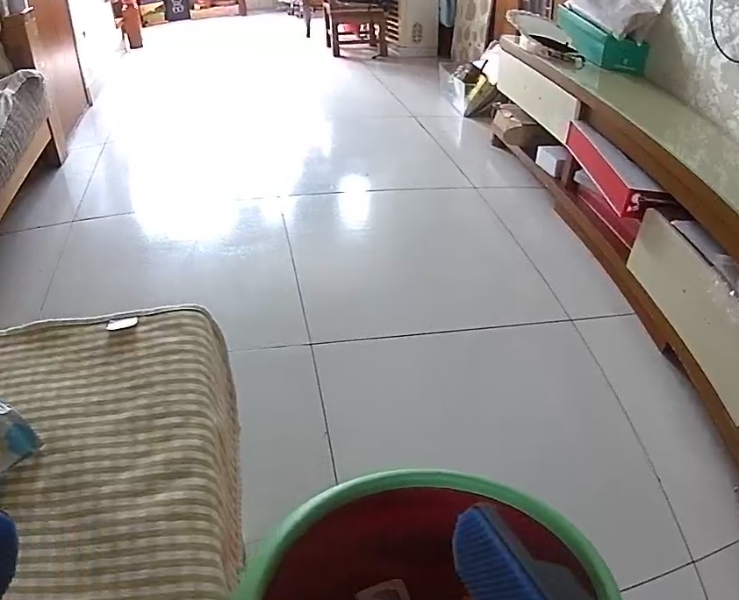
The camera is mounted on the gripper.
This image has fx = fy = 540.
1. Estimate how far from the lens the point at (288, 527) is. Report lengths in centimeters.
Roughly 29.7 centimeters.
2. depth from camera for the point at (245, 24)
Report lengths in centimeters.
Roughly 350.5 centimeters.
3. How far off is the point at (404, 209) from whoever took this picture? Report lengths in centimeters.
Roughly 147.0 centimeters.
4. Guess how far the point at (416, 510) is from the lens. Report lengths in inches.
Roughly 14.5 inches.
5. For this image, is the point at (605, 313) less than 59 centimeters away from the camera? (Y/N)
N.
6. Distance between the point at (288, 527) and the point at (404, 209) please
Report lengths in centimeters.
Roughly 124.2 centimeters.
